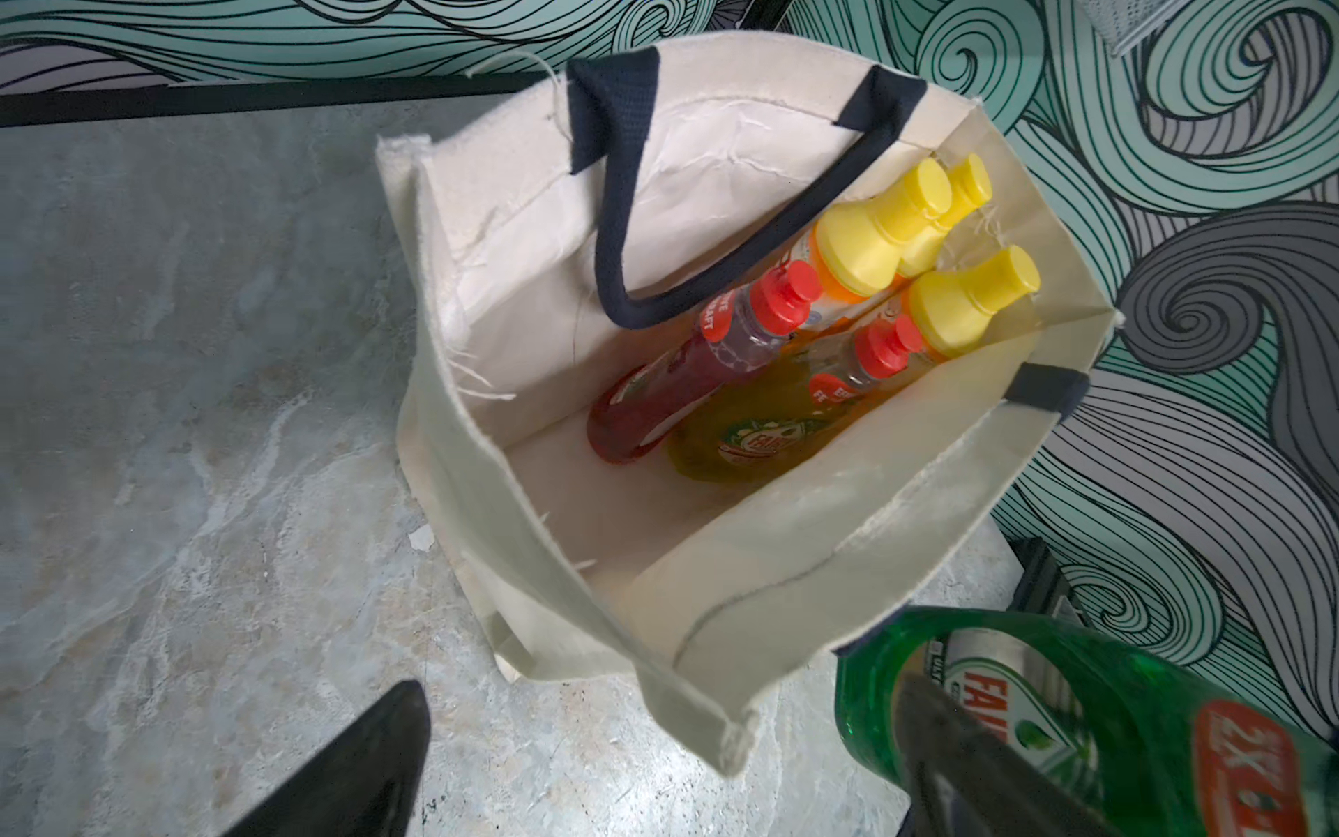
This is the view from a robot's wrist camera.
Q1. teleop here, will the red cap at pixel 783,294 fit between the pads at 5cm open? (yes/no)
A1. yes

Q2. What distance separates the red cap at pixel 783,294 from the camera? I need it in centimeters. A rough figure will do.
A2. about 23cm

Q3. Length of the straight line joining the red cap at pixel 783,294 and the red bottle at pixel 746,323? I need it in centimeters. A rough figure will do.
A3. about 2cm

